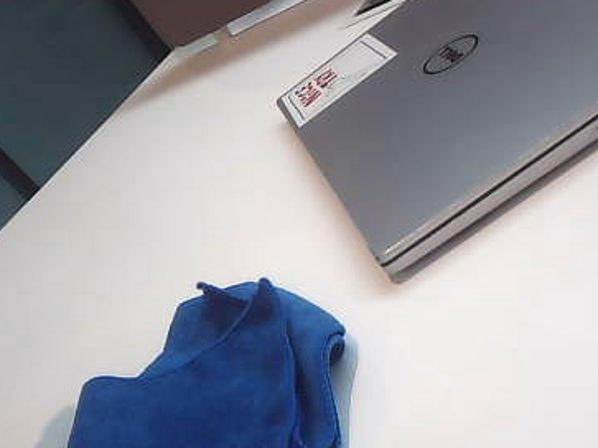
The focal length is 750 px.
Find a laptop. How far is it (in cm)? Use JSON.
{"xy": [537, 42], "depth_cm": 43.1}
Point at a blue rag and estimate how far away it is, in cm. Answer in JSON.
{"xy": [223, 429], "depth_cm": 34.9}
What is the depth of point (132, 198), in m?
0.76
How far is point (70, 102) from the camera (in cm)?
349.9
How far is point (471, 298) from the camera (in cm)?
33.1
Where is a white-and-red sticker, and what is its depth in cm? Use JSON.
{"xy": [366, 56], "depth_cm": 58.7}
